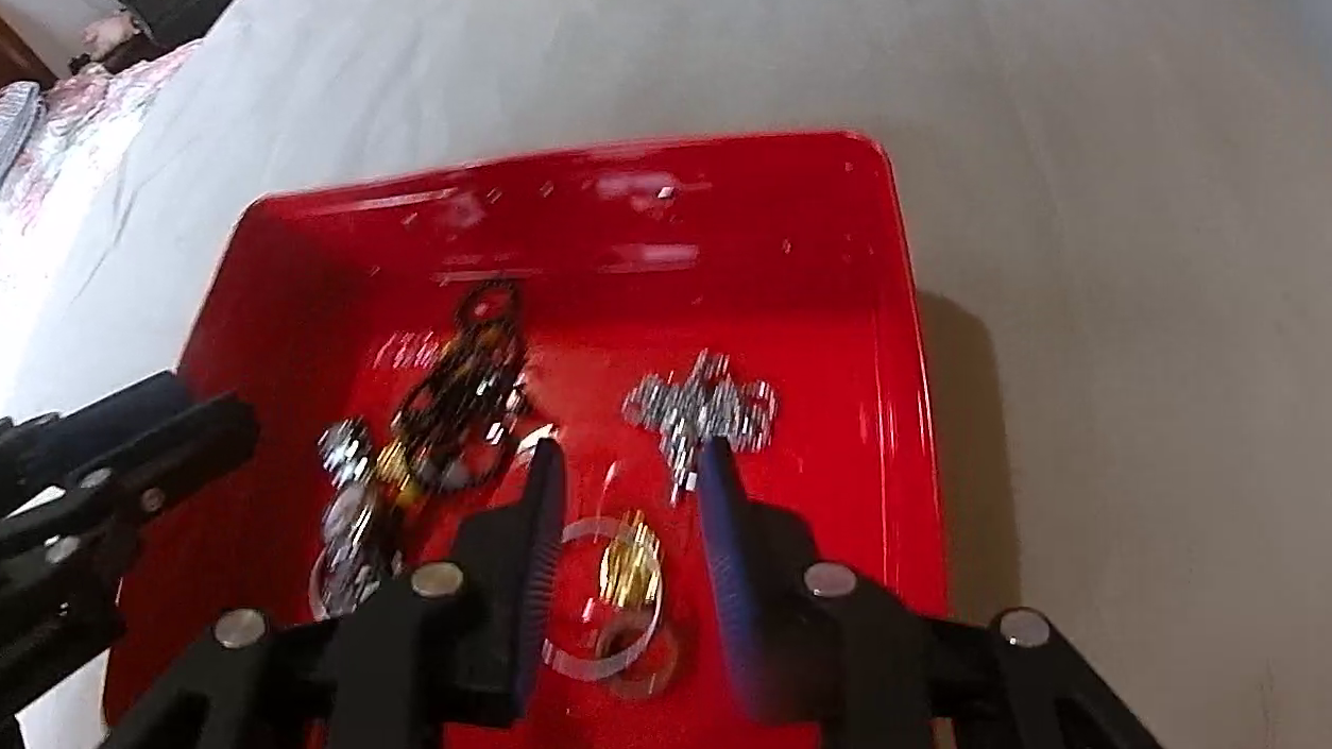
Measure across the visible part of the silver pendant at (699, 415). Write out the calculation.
True size ≈ 4.0 cm
Edges: (659, 440), (759, 380)
Size in pixels = √((759 − 659)² + (440 − 380)²) = 117 px
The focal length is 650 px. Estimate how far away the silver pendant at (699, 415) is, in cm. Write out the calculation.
Distance = focal length × true size ÷ size in pixels = 650 × 4.0 ÷ 117 = 22.2 cm
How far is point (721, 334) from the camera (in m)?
0.235
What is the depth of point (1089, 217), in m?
0.222
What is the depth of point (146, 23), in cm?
173.5
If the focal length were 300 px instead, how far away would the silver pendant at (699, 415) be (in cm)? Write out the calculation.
Distance = focal length × true size ÷ size in pixels = 300 × 4.0 ÷ 117 = 10.3 cm
